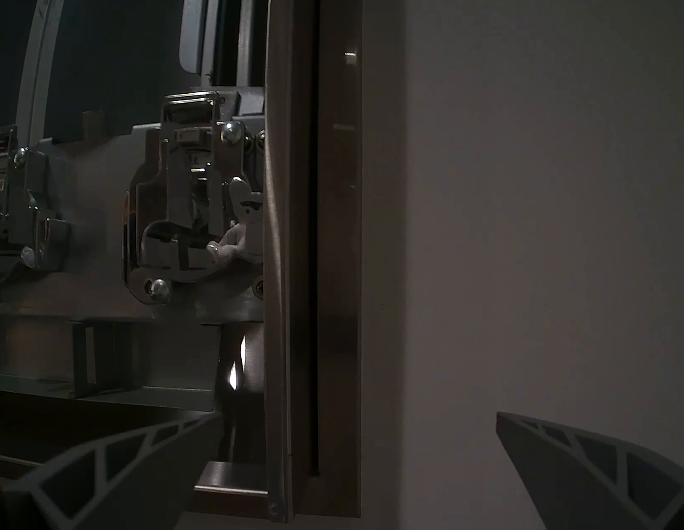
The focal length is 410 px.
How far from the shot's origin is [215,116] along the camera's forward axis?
19.4cm

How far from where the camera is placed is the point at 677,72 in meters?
0.21

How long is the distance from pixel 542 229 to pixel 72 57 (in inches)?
11.90

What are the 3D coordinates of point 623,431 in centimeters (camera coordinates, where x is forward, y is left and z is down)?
(20.7, -16.3, 9.4)

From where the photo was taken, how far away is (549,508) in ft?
0.25

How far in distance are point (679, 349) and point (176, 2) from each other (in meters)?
0.36

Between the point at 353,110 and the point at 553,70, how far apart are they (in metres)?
0.12

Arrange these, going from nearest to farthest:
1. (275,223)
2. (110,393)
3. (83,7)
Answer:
(275,223) < (110,393) < (83,7)

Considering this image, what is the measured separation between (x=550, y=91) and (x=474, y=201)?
78 mm

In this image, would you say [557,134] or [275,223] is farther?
[557,134]

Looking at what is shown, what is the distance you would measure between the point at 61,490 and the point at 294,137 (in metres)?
0.17

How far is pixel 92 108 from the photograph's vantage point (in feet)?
0.79

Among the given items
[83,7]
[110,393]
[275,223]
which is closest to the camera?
[275,223]

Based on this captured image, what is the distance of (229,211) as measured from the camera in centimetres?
19.2

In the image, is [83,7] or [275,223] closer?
[275,223]

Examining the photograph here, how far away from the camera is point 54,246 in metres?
0.21

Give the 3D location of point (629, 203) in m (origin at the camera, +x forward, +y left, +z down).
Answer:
(0.215, -0.162, -0.037)

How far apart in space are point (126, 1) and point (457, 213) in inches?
9.71

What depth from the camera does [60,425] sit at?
8.05 inches

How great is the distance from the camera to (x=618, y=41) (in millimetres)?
220

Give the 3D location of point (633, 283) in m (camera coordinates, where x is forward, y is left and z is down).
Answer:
(0.212, -0.164, 0.008)

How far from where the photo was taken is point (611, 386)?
21.0 cm

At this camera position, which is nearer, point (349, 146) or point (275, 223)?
point (275, 223)
